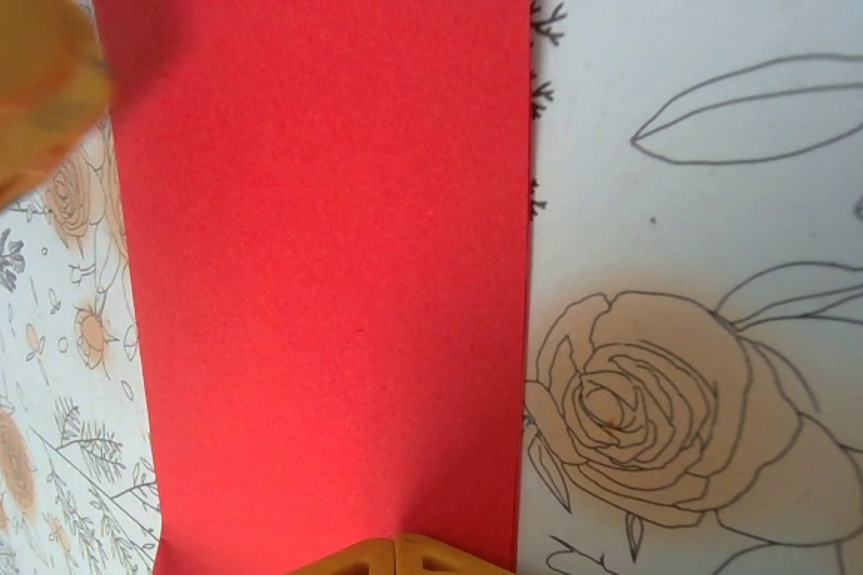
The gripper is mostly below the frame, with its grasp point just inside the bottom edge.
Q: distance from fingertips to the red paper seen at 318,268? (in mm) Just the number.
A: 49
